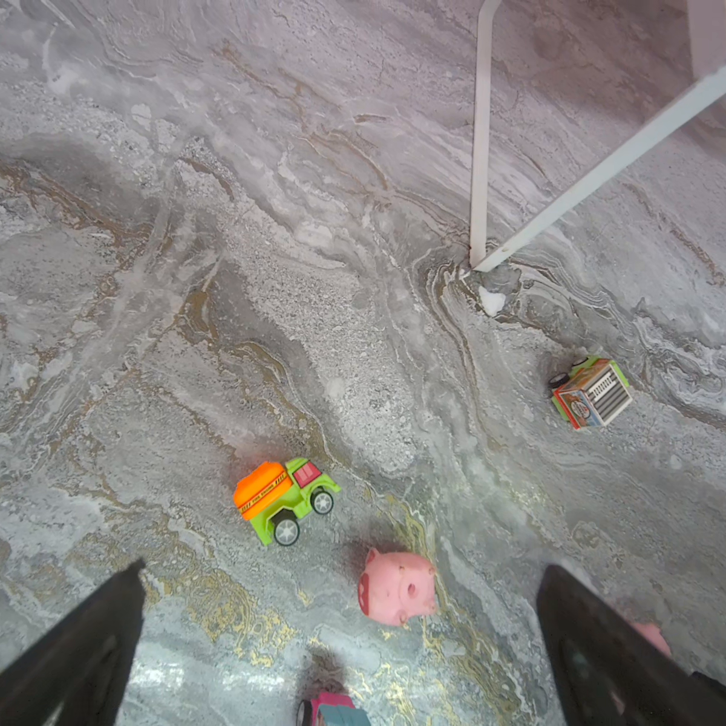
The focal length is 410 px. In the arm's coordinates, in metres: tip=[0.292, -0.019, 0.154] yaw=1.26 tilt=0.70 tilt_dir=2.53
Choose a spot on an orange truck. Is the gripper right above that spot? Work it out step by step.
Orange truck: at (282, 492)
Where the gripper would land: (285, 509)
Error right in the image ≈ -0.001 m
Error up in the image ≈ 0.008 m
Image right, in the arm's axes = (cos(yaw), sin(yaw)) = (cos(1.26), sin(1.26)) = (0.306, 0.952)
Image up, in the arm's axes = (-sin(yaw), cos(yaw)) = (-0.952, 0.306)
Move = error right * image right + error up * image up = -0.001 * (0.306, 0.952) + 0.008 * (-0.952, 0.306) = (-0.008, 0.001) m
New position = tip + move = (0.292, -0.019) + (-0.008, 0.001) = (0.284, -0.018) m
Distance to move = sqrt((-0.008)^2 + 0.001^2) = 0.008 m
Lined up (within 0.02 m)? 0.008 < 0.02, so yes
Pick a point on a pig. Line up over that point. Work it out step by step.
Pig: at (395, 588)
Where the gripper would land: (285, 509)
Error right in the image ≈ 0.057 m
Error up in the image ≈ -0.037 m
Image right, in the arm's axes = (cos(yaw), sin(yaw)) = (cos(1.26), sin(1.26)) = (0.306, 0.952)
Image up, in the arm's axes = (-sin(yaw), cos(yaw)) = (-0.952, 0.306)
Move = error right * image right + error up * image up = 0.057 * (0.306, 0.952) + (-0.037) * (-0.952, 0.306) = (0.053, 0.043) m
New position = tip + move = (0.292, -0.019) + (0.053, 0.043) = (0.345, 0.024) m
Distance to move = sqrt(0.053^2 + 0.043^2) = 0.068 m
Lined up before the move (within 0.02 m)? 0.068 >= 0.02, so no
